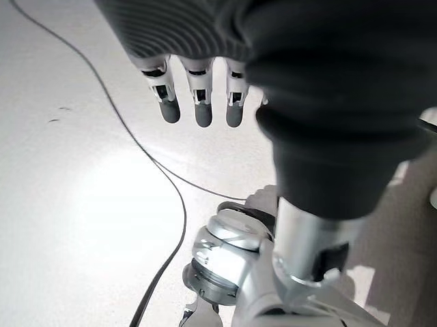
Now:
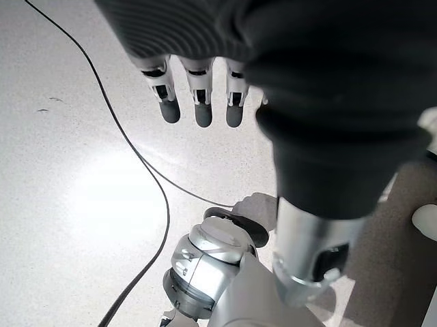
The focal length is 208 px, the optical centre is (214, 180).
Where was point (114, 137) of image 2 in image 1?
[124, 141]
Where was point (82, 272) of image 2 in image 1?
[103, 272]
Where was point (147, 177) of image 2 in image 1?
[159, 176]
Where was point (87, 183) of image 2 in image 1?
[102, 187]
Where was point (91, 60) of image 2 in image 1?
[95, 68]
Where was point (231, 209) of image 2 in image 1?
[243, 202]
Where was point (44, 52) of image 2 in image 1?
[50, 63]
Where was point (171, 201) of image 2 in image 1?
[184, 197]
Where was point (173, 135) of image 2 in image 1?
[180, 134]
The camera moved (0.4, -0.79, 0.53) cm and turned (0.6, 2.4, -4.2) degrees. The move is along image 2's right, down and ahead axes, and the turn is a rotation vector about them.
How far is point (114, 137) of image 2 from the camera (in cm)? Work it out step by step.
In image 1: (124, 141)
Lens distortion: small
Without the rotation = (124, 141) rotated by (-0.6, -2.4, 4.2) degrees = (117, 136)
Parallax in x = 117 - 114 = 3 px, too small to triangulate
Depth by eye ≈ 64.7 cm
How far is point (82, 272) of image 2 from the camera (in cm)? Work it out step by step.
In image 1: (103, 272)
Lens distortion: small
Without the rotation = (103, 272) rotated by (-0.6, -2.4, 4.2) degrees = (84, 268)
Parallax in y = 268 - 272 = -4 px, too small to triangulate
Depth by eye ≈ 62.7 cm
